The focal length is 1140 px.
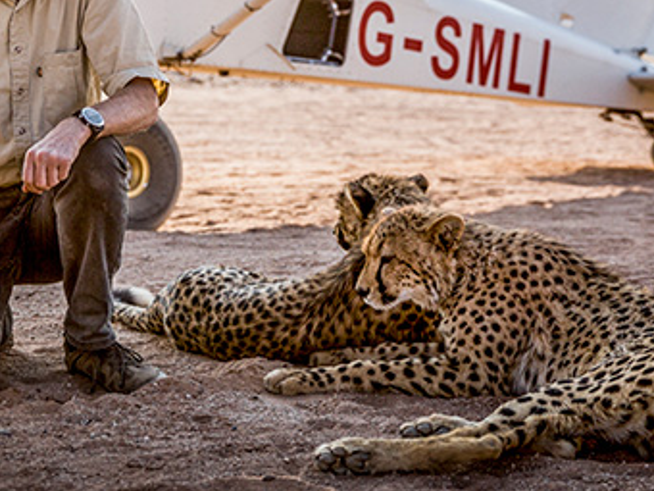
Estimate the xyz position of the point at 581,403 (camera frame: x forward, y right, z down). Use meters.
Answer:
(3.22, 0.67, 0.41)

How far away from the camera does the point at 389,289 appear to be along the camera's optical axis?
156 inches

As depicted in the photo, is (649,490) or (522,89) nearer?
(649,490)

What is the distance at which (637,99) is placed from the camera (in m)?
11.4

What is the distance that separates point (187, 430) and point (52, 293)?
220cm

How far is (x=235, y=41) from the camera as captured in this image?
7.94 m

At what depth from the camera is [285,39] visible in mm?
8250

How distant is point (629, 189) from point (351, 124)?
859 cm

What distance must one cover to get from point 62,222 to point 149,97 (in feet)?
1.68

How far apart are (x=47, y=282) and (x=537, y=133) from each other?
582 inches

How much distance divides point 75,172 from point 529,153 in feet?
37.5

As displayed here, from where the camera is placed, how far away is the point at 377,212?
14.2 feet

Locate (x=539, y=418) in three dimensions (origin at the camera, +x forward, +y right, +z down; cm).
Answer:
(318, 55, 45)

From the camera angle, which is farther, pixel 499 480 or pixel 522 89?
pixel 522 89

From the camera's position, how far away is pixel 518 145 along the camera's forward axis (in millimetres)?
15752

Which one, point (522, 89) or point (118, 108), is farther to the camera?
point (522, 89)

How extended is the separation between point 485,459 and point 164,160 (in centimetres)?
442

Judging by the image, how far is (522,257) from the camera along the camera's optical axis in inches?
161

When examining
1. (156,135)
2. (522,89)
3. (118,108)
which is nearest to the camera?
(118,108)

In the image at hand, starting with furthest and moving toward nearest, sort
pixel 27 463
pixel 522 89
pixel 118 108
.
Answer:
pixel 522 89, pixel 118 108, pixel 27 463

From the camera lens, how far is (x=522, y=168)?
487 inches

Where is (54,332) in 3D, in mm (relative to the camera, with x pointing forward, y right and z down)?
(4556, -1096, 353)

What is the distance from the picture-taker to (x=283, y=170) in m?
11.5
